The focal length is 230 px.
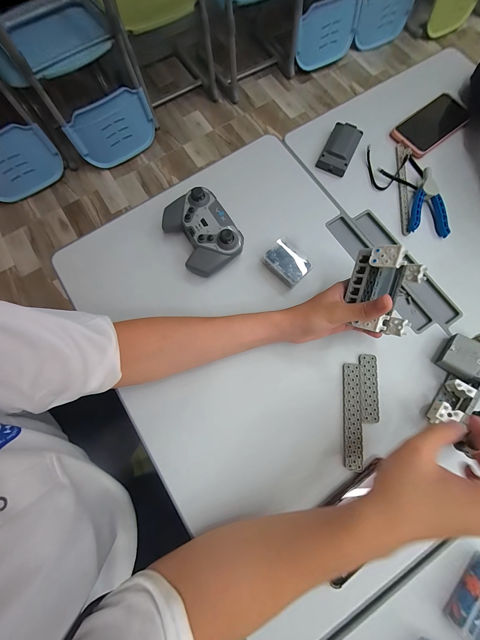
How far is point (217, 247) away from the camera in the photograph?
1.187ft

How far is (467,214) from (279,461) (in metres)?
0.531

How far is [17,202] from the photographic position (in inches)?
42.98

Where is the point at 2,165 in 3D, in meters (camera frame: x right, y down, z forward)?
(-1.047, -0.681, 0.997)

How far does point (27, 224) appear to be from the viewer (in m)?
1.086

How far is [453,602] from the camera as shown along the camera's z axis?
0.300 metres

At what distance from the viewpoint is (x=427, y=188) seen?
1.344 feet

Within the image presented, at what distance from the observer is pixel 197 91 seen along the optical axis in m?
1.200

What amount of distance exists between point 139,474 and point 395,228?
76.7 cm

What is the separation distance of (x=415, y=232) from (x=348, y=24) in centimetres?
150.0

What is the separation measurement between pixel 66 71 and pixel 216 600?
144.0 centimetres

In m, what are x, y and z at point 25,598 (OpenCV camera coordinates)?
(-0.166, 0.215, 0.179)

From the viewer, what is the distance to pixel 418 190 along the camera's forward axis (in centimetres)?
41.8

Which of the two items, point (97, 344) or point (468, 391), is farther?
point (468, 391)

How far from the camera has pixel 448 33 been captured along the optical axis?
1257mm

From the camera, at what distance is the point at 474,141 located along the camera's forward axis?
45.2 centimetres

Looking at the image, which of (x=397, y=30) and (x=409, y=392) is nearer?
(x=409, y=392)

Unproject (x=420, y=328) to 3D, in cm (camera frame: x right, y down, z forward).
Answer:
(29.4, 1.4, 38.1)

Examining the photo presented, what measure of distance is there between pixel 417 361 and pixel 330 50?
1.676 metres

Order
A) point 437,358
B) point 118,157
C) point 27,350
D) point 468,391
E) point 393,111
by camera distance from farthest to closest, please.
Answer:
point 118,157 → point 393,111 → point 437,358 → point 468,391 → point 27,350

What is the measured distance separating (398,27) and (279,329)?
199.4 centimetres

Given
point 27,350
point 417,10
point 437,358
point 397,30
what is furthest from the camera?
point 417,10

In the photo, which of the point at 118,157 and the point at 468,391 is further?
the point at 118,157
